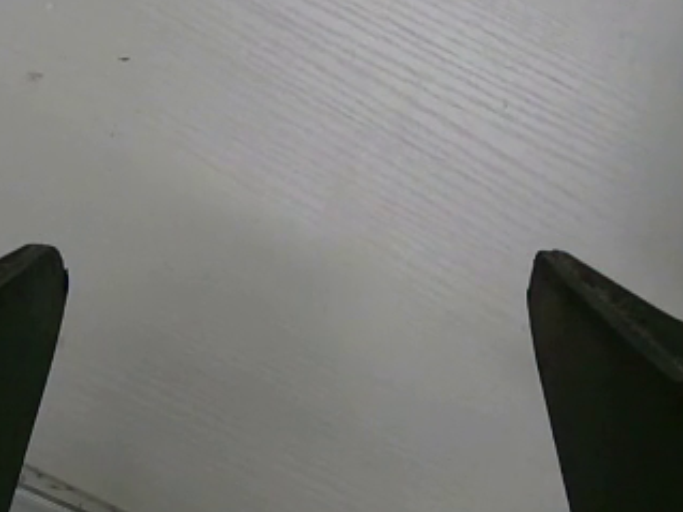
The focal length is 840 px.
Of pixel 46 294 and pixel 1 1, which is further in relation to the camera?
pixel 1 1

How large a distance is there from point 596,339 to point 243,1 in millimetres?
253

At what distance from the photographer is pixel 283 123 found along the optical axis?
0.331 m

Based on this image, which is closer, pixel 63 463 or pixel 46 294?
pixel 46 294

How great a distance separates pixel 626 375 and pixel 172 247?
24.6 centimetres

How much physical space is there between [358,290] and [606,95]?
0.426ft

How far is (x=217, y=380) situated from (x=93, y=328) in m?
0.052

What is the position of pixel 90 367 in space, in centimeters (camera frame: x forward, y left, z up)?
(32.6, 9.6, -4.2)

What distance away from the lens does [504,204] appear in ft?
1.115

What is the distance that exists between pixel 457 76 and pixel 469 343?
0.107 meters

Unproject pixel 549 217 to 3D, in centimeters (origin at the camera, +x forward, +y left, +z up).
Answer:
(34.2, -8.4, 1.6)

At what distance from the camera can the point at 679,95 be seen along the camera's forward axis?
34.6cm

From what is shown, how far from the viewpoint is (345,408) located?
336 mm

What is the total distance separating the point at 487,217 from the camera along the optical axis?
339 millimetres

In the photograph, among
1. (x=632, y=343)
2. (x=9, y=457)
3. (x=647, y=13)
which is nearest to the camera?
(x=632, y=343)

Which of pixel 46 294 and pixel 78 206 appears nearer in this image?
pixel 46 294

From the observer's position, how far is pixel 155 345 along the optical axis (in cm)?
32.8

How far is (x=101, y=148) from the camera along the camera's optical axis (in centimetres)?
32.4

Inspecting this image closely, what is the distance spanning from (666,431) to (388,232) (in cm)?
24.6

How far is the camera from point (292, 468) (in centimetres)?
33.5

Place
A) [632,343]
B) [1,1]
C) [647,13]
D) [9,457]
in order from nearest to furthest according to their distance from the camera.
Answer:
[632,343] → [9,457] → [1,1] → [647,13]

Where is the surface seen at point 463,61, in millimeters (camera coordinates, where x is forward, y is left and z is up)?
(337, -50, 79)

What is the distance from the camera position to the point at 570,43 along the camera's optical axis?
1.119 feet
